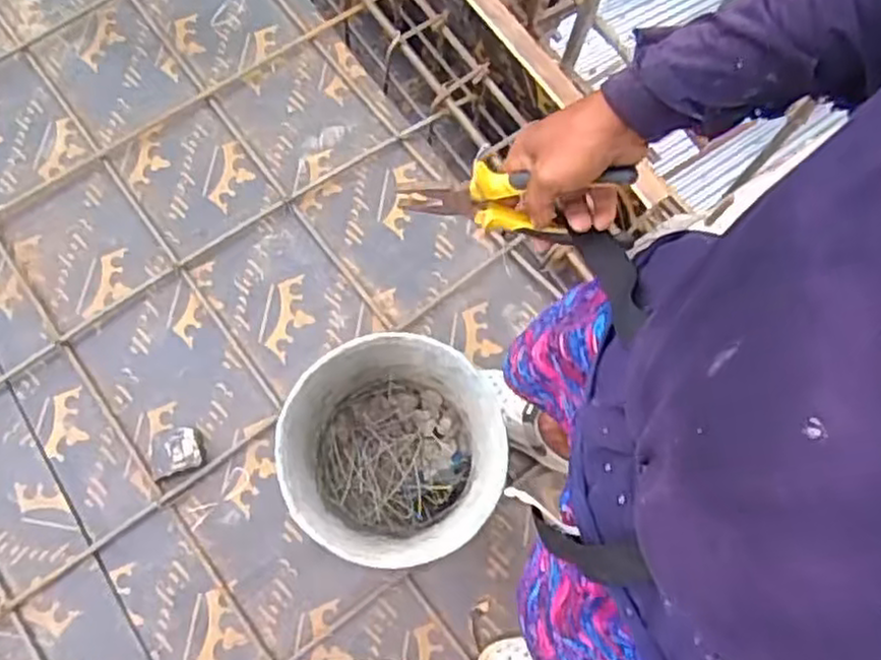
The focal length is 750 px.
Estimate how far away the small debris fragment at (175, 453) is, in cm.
130.5
